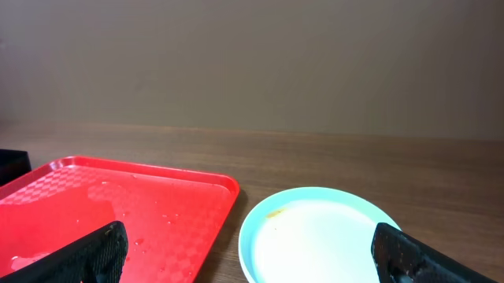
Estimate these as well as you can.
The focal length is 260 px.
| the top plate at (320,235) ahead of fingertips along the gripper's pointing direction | 171 mm |
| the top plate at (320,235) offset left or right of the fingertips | Right by 88 mm |
